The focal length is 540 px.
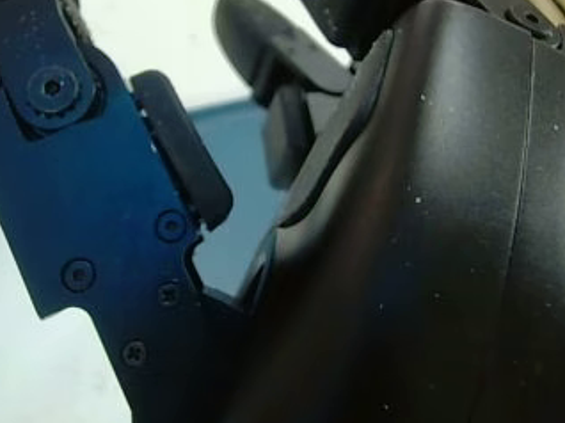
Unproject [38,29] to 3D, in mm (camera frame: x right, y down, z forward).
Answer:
(-32, -23, 65)

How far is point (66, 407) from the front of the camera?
20.0cm

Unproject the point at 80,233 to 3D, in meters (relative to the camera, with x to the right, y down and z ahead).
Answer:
(-0.024, 0.003, 0.065)

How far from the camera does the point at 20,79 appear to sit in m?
0.064

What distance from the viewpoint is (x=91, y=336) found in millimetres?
214

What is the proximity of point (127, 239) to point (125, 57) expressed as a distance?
9.69 inches

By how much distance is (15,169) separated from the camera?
6.4cm

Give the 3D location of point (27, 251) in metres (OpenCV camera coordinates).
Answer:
(-0.031, 0.005, 0.065)

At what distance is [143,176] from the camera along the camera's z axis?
0.066 m

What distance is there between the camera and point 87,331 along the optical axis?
21.4 cm

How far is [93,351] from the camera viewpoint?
21.3cm

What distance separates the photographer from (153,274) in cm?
6.6

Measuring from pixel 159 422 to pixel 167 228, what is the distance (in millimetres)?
22

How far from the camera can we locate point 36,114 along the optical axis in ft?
0.211
